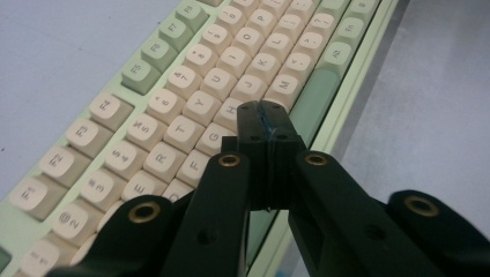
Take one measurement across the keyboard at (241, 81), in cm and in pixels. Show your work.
Actual size: about 24.6 cm
Opposite edges: (24, 177), (389, 17)
Apparent size = sqrt((389 - 24)^2 + (177 - 17)^2) = 399 px
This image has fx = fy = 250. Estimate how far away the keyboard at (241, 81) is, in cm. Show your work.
Depth = focal length * actual size / apparent size = 250 * 24.6 / 399 = 15.4 cm
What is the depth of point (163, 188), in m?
0.13
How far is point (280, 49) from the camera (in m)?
0.16
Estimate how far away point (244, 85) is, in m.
0.15
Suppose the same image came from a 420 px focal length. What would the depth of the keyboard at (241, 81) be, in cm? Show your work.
Depth = focal length * actual size / apparent size = 420 * 24.6 / 399 = 25.9 cm
